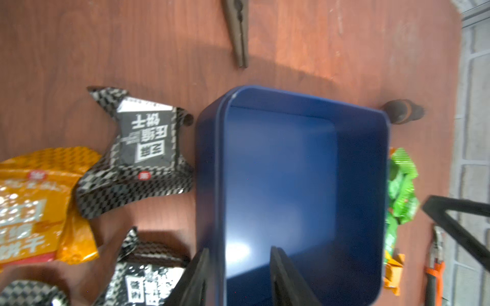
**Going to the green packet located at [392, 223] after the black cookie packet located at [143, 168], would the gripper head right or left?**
right

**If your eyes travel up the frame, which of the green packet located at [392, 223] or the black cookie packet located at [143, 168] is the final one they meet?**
the black cookie packet

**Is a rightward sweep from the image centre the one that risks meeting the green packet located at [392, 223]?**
yes

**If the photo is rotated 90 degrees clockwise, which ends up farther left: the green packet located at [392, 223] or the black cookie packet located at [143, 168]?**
the green packet

